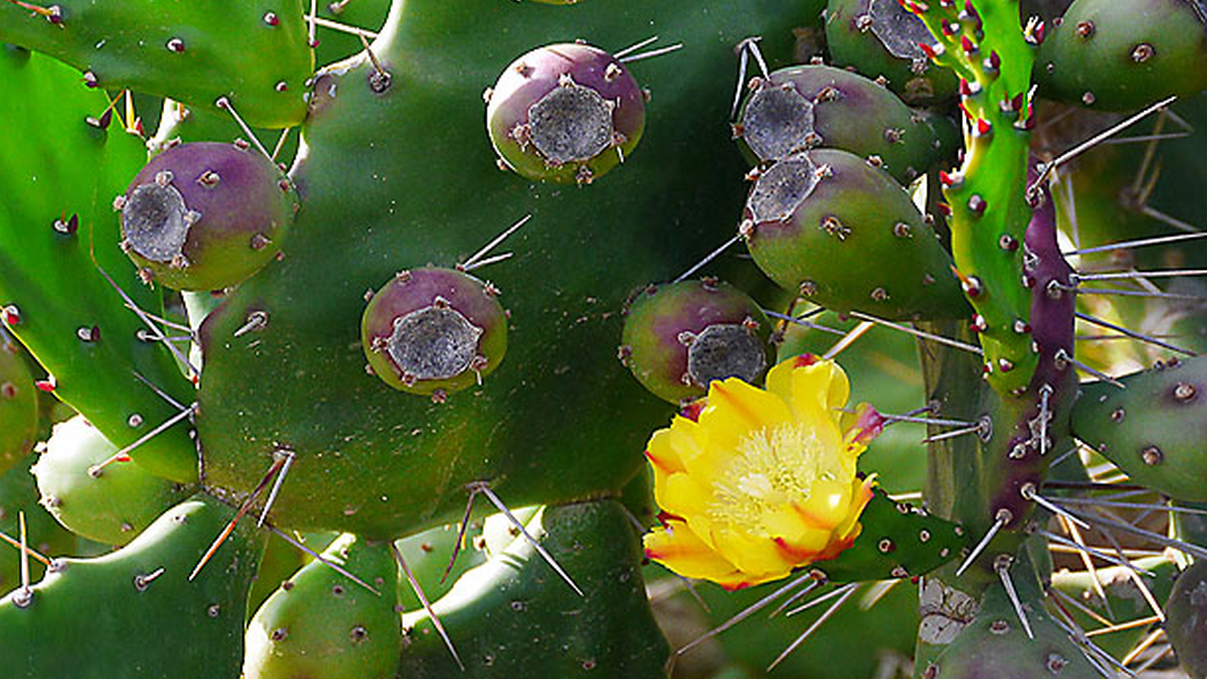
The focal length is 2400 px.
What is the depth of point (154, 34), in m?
0.656
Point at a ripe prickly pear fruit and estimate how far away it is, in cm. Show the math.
Location: (849, 237)
Edge pixels: (754, 184), (965, 304)
Size in pixels = √((965 − 754)² + (304 − 184)²) = 243 px
Physical size ≈ 6.2 cm
Depth = focal length × physical size / size in pixels = 2400 × 6.2 / 243 = 61.2 cm
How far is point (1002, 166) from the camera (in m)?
0.579
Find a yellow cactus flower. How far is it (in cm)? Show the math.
Location: (762, 476)
Edge pixels: (665, 565), (849, 395)
Size in pixels = √((849 − 665)² + (565 − 395)²) = 251 px
Physical size ≈ 6.3 cm
Depth = focal length × physical size / size in pixels = 2400 × 6.3 / 251 = 60.2 cm
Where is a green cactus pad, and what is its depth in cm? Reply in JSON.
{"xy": [466, 198], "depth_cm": 67.4}
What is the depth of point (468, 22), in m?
0.674
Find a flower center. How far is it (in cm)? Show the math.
Location: (770, 474)
Edge pixels: (710, 516), (817, 441)
Size in pixels = √((817 − 710)² + (516 − 441)²) = 131 px
Physical size ≈ 3.3 cm
Depth = focal length × physical size / size in pixels = 2400 × 3.3 / 131 = 60.5 cm
